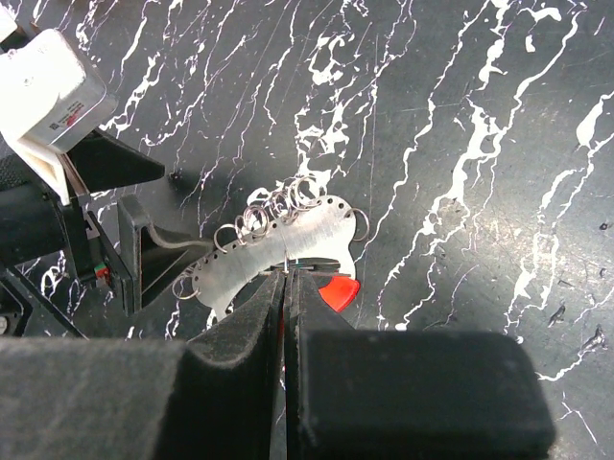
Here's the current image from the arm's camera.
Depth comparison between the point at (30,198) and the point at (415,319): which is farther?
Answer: the point at (415,319)
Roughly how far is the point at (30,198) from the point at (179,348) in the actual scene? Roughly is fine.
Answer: 23 cm
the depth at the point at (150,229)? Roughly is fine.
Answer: 21 cm
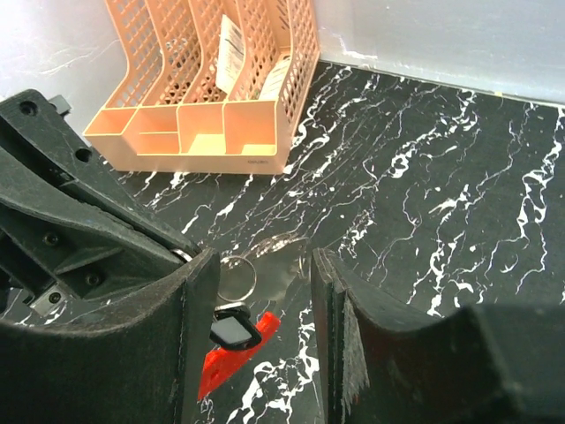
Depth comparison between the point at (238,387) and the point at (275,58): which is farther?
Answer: the point at (275,58)
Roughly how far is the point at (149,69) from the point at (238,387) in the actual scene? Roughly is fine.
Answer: 60 cm
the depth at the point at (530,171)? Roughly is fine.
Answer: 42 cm
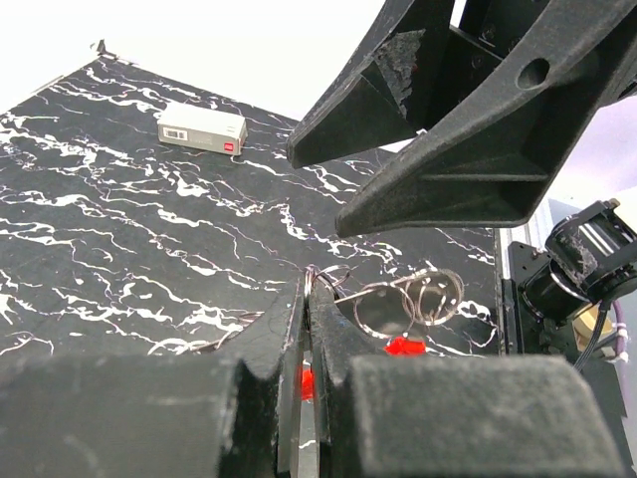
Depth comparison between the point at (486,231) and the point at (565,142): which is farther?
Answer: the point at (486,231)
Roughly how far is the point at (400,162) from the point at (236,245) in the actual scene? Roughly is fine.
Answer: 34 cm
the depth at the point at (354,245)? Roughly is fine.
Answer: 49 cm
